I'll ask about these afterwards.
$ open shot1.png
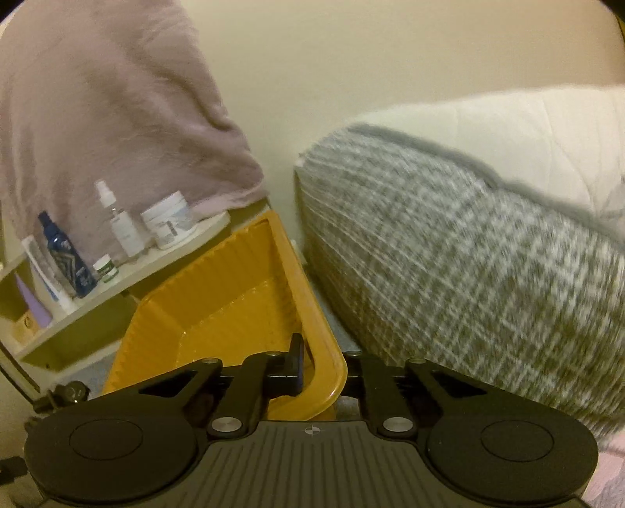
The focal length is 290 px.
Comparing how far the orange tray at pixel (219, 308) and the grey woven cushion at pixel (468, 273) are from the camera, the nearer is the grey woven cushion.
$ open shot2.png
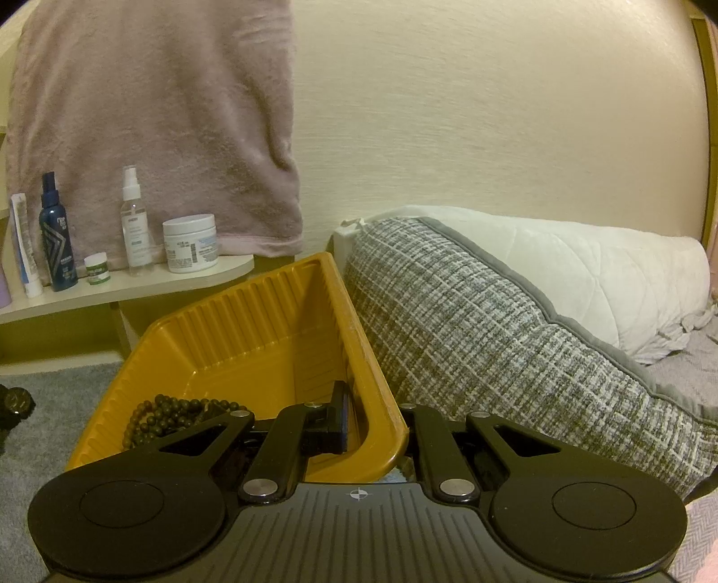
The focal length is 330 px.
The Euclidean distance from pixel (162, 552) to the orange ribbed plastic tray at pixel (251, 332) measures 305 mm.
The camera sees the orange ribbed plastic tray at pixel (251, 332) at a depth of 329 mm.
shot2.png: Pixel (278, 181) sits 381 mm from the camera.
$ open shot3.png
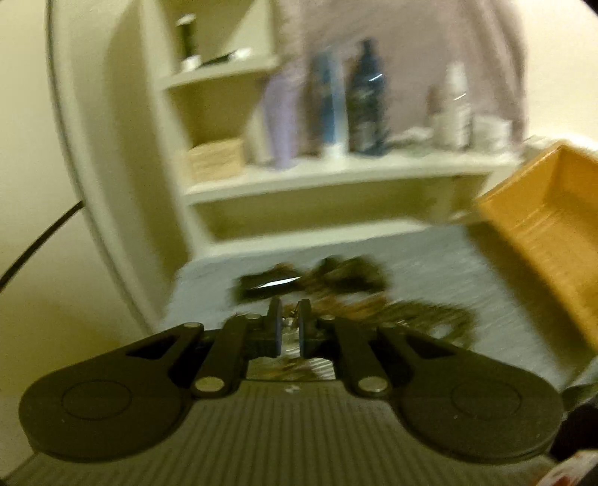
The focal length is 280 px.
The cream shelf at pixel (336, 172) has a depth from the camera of 302 mm.
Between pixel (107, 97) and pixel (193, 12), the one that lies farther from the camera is pixel (107, 97).
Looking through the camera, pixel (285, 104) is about 281 mm away.
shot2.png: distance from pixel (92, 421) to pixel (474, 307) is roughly 271 mm
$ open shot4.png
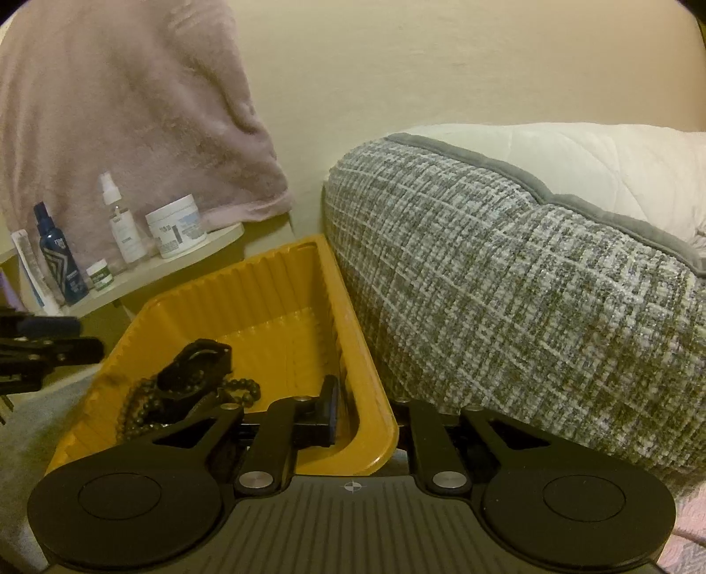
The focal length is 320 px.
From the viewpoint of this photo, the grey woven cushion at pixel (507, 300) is 127 mm away.
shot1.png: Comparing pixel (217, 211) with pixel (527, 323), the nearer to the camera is pixel (527, 323).
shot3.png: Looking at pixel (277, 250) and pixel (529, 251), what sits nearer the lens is pixel (529, 251).
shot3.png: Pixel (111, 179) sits 356 mm from the camera.
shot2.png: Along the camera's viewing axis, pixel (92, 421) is 159 mm out.
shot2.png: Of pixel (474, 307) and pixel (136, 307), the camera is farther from pixel (136, 307).
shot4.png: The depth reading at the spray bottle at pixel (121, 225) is 315 mm.
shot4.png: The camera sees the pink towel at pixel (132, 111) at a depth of 289 mm.
